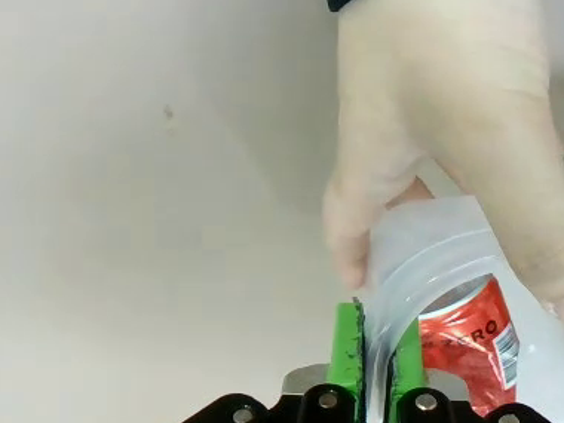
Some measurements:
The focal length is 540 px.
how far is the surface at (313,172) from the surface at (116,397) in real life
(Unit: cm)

About 26.1 cm

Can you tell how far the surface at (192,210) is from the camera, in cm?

About 36.7 cm

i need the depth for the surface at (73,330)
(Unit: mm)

About 410 mm

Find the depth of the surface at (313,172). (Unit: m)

About 0.353 m

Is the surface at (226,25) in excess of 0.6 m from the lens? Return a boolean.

False

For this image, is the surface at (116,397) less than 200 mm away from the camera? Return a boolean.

False

